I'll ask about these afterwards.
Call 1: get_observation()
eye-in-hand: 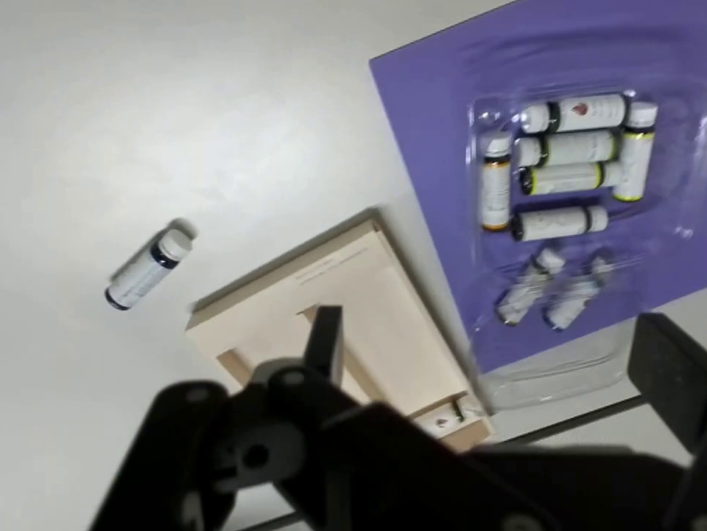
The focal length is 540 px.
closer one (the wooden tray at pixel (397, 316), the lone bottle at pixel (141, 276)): The lone bottle
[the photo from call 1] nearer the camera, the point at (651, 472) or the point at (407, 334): The point at (651, 472)
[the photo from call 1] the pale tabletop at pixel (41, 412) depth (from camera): 526 millimeters
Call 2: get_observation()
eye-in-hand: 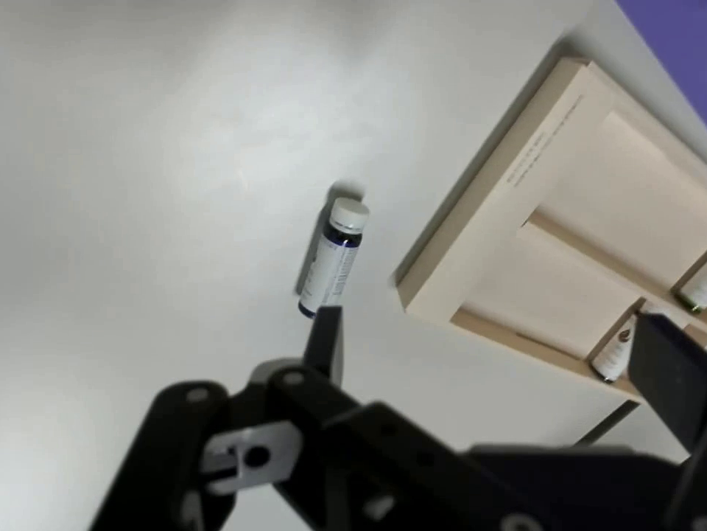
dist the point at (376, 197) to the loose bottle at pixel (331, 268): 53 millimeters
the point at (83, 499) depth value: 427 millimeters
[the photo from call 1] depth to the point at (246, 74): 389 millimeters
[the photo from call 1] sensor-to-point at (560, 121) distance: 397 millimeters
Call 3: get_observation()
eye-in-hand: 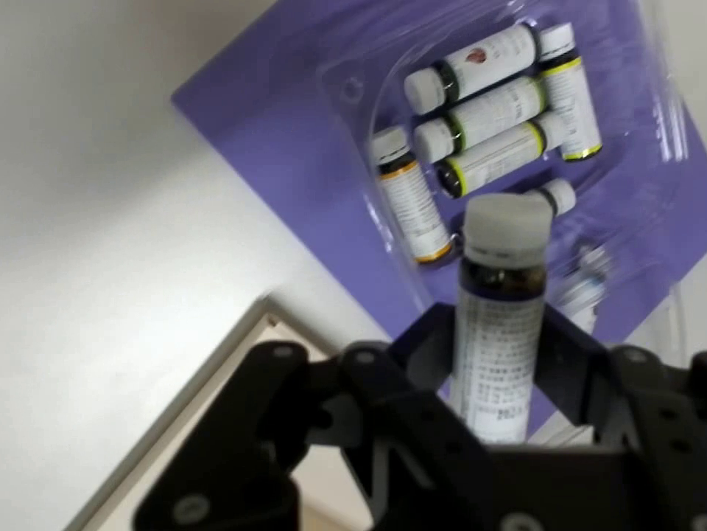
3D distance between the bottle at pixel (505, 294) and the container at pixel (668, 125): 318 millimeters
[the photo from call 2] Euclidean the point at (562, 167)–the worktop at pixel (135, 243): 261 millimeters
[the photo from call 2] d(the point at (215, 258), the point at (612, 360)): 340 millimeters
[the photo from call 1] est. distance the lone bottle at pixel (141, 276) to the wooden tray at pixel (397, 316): 224 millimeters
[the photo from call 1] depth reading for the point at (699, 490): 74 millimeters
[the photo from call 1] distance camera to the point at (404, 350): 533 millimeters
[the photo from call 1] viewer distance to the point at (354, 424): 92 millimeters
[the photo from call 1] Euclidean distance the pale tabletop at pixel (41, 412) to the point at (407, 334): 351 millimeters
